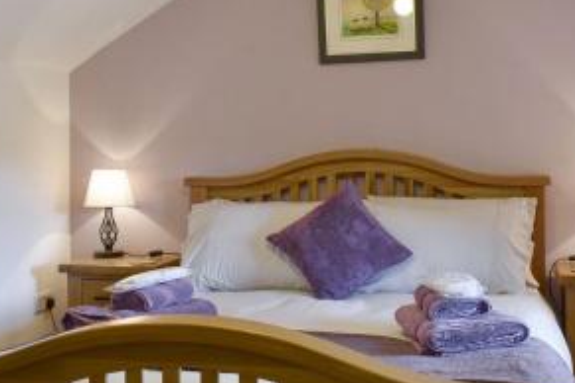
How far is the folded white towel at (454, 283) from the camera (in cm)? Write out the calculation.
Opposite edges: (423, 283), (485, 288)
Actual size ≈ 21.8 cm
Size in pixels = √((485 − 423)² + (288 − 283)²) = 62 px
Focal length ≈ 720 px
Depth = focal length × actual size / size in pixels = 720 × 21.8 / 62 = 253.2 cm
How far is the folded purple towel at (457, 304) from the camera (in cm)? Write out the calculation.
Opposite edges: (414, 294), (489, 310)
Actual size ≈ 25.3 cm
Size in pixels = √((489 − 414)² + (310 − 294)²) = 77 px
Depth = focal length × actual size / size in pixels = 720 × 25.3 / 77 = 236.6 cm
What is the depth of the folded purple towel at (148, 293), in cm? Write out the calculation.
Opposite edges: (111, 307), (194, 288)
Actual size ≈ 30.2 cm
Size in pixels = √((194 − 111)² + (307 − 288)²) = 85 px
Depth = focal length × actual size / size in pixels = 720 × 30.2 / 85 = 255.8 cm
